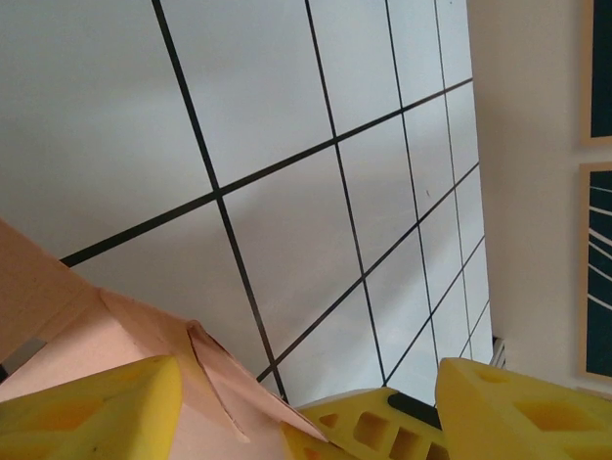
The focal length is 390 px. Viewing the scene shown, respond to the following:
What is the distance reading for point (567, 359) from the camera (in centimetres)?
57.7

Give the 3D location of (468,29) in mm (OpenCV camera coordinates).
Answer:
(199, -244, 472)

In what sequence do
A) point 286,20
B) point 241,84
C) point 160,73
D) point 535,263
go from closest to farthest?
1. point 160,73
2. point 241,84
3. point 286,20
4. point 535,263

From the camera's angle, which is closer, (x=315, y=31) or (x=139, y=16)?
(x=139, y=16)

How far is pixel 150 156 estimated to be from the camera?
15.3 centimetres

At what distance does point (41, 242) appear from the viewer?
125 mm

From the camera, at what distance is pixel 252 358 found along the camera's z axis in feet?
0.659

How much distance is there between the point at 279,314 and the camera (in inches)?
8.45

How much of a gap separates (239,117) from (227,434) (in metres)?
0.147

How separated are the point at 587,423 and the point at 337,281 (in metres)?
0.195

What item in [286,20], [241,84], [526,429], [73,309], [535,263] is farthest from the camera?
[535,263]

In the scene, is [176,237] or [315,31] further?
[315,31]

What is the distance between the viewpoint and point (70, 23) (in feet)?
0.423

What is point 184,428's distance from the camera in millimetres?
163

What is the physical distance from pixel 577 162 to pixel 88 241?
1.766ft

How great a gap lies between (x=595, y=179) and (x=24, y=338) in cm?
57.3

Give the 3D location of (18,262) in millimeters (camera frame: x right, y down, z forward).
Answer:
(-91, 10, 120)

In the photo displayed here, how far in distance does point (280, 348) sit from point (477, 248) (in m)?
0.370

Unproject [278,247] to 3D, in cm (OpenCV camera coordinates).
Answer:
(-1.5, 0.9, 21.2)

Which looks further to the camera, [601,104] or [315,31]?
[601,104]

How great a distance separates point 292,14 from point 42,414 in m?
0.213

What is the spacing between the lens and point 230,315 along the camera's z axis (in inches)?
7.39

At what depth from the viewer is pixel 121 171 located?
0.474ft
